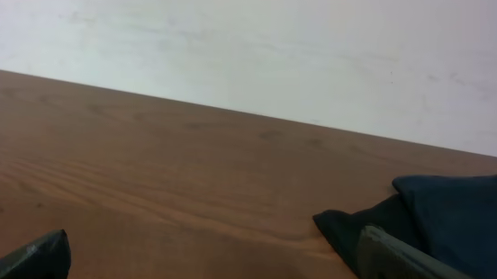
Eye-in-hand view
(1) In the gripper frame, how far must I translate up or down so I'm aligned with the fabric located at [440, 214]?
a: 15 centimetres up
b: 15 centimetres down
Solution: b
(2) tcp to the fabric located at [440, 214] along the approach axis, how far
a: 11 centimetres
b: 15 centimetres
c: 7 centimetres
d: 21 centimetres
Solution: d
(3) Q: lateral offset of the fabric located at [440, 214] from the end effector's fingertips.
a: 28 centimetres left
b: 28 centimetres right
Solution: b
